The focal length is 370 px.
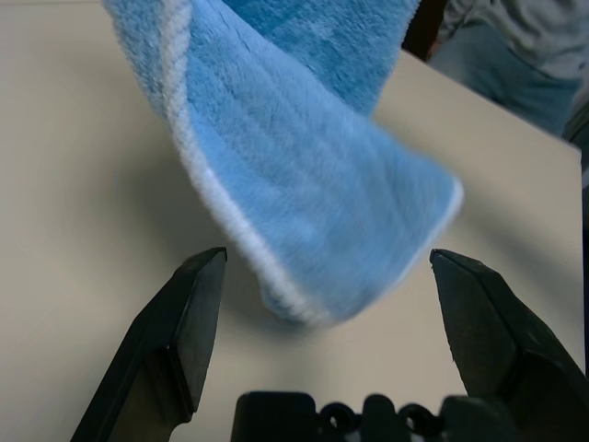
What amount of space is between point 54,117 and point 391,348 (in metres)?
0.288

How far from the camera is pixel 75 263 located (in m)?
0.195

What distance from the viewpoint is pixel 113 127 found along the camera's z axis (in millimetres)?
278

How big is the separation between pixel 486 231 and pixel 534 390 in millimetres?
305

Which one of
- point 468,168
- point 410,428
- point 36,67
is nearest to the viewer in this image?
point 410,428

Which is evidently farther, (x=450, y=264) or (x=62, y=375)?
(x=62, y=375)

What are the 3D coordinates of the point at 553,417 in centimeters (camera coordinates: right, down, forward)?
(4.9, 3.7, 6.9)

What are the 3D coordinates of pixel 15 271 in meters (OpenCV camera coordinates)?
(-0.143, 0.025, 0.182)

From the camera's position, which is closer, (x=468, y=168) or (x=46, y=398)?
(x=46, y=398)

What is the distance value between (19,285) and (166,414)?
0.147 metres

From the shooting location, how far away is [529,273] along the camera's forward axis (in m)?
0.323

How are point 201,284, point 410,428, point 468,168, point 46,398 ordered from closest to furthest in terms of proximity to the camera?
point 410,428 < point 201,284 < point 46,398 < point 468,168

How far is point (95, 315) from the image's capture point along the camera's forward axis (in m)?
0.179

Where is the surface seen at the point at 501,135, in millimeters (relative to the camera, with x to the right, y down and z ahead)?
(305, -129, 533)

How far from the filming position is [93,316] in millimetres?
178

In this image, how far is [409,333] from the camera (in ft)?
0.771

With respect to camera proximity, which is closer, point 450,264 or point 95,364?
point 450,264

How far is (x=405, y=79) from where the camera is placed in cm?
56.2

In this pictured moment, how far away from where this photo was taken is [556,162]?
529 mm

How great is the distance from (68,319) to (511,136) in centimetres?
59.8

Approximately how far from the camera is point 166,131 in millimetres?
295

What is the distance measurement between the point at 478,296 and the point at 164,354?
0.249ft

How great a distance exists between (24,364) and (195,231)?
110 millimetres
